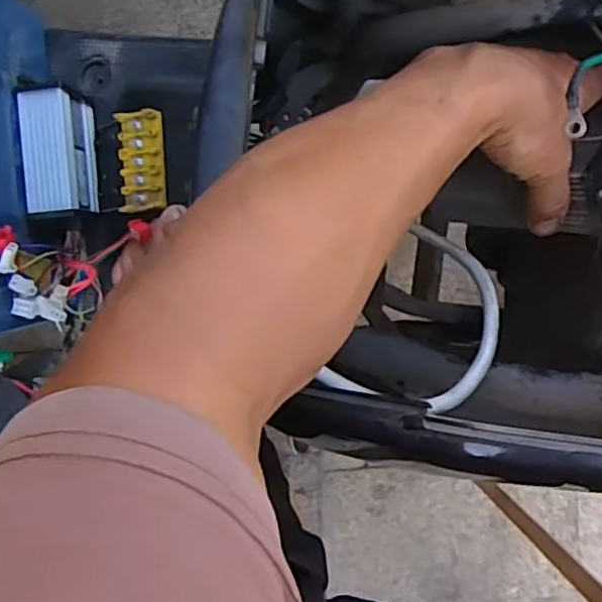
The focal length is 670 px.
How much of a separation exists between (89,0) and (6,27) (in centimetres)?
41.7

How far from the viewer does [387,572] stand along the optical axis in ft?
3.337

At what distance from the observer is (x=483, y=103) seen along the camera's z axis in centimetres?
29.5

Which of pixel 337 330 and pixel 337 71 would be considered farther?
pixel 337 71

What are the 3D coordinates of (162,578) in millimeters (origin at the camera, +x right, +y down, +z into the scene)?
(-32, 64, 159)

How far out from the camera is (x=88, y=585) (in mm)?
155

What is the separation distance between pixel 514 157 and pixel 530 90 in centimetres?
3.9

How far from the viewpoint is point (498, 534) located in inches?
39.01

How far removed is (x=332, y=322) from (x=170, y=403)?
0.264ft

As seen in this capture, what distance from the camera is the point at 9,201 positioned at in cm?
51.0

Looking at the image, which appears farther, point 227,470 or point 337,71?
point 337,71

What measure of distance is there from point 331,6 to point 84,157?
0.795 feet

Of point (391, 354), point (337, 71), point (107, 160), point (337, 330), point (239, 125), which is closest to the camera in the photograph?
point (337, 330)

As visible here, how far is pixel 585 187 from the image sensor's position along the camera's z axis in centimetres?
37.7

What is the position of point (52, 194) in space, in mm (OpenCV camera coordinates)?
(-198, -85, 523)

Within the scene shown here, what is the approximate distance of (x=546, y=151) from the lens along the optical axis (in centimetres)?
34.9

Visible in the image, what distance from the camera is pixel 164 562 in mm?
161

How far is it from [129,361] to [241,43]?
197mm

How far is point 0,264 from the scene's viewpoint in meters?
0.463

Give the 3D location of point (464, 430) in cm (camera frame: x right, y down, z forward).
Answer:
(6.6, 5.2, 28.1)

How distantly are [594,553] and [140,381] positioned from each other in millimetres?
996

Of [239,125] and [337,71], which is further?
[337,71]

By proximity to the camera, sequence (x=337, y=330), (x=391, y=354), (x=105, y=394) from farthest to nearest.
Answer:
(x=391, y=354)
(x=337, y=330)
(x=105, y=394)
